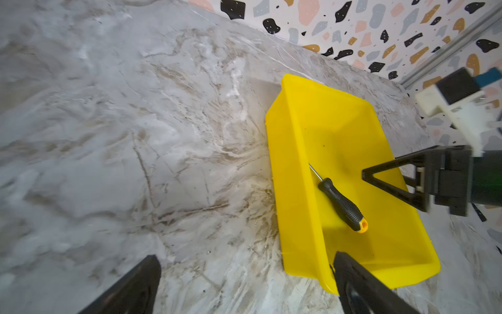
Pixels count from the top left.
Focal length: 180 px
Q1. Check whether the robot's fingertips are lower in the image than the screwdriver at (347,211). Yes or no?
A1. yes

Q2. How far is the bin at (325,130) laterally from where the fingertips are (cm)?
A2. 15.2cm right

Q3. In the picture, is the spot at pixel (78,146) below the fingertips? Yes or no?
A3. no

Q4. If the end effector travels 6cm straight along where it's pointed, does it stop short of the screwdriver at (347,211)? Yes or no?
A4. yes

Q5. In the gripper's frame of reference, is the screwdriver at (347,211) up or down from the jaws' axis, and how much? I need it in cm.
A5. 7.9cm down

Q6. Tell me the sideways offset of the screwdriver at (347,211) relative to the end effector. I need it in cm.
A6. 14.6cm right

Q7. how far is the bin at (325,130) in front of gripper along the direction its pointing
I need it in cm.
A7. 26.5cm

